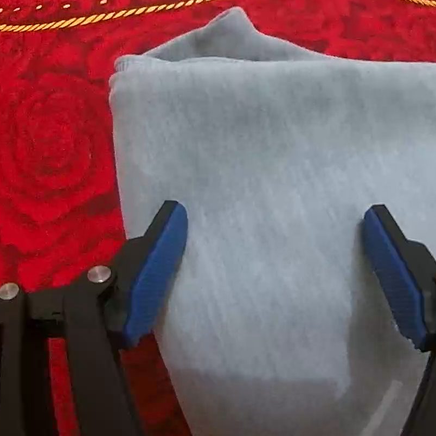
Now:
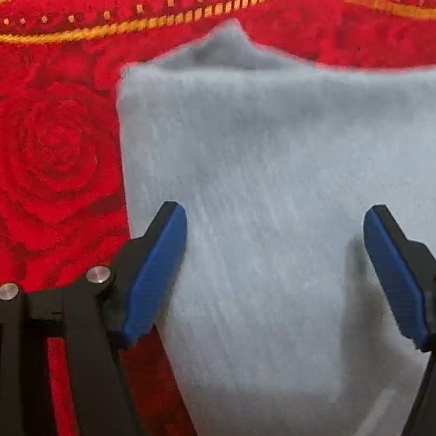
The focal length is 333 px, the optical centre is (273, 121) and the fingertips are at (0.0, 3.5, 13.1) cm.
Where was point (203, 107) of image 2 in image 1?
[202, 101]
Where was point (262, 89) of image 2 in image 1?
[265, 81]
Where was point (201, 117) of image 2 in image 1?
[200, 112]
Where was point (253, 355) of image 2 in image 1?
[253, 358]
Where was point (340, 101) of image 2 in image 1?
[345, 94]
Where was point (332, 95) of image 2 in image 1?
[337, 87]
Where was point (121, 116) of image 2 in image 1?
[114, 112]
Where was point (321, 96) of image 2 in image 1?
[326, 88]
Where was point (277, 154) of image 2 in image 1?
[281, 150]
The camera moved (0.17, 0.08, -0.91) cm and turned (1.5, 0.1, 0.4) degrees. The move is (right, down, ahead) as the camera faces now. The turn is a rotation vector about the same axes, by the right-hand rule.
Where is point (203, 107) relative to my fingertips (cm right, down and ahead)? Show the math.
In image 1: (202, 101)
Lens distortion: small
Corrected for the turn = (202, 101) rotated by (-1.5, -0.1, -0.4) degrees = (201, 110)
Parallax in y = 110 − 107 = 3 px, too small to triangulate
Estimated depth ≈ 14.7 cm
Right of the camera = (x − centre x) × depth / focal length = (203 − 273) × 14.7 / 333 = -3.1 cm
Down from the camera = (y − centre y) × depth / focal length = (107 − 121) × 14.7 / 333 = -0.6 cm
Offset = (right, down, depth) − fingertips = (-3.1, -0.6, 14.7) − (0.0, 3.5, 13.1) = (-3.1, -4.1, 1.6) cm
Would closing now pinch that exact spot? no
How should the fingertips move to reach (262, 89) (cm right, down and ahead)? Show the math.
In image 1: (265, 81)
Lens distortion: small
Corrected for the turn = (265, 81) rotated by (-1.5, -0.1, -0.4) degrees = (264, 90)
Parallax in x = 264 − 262 = 2 px, too small to triangulate
Estimated depth ≈ 15.6 cm
Right of the camera = (x − centre x) × depth / focal length = (262 − 273) × 15.6 / 333 = -0.5 cm
Down from the camera = (y − centre y) × depth / focal length = (89 − 121) × 15.6 / 333 = -1.5 cm
Offset = (right, down, depth) − fingertips = (-0.5, -1.5, 15.6) − (0.0, 3.5, 13.1) = (-0.5, -5.0, 2.5) cm
Would closing now pinch that exact spot? no
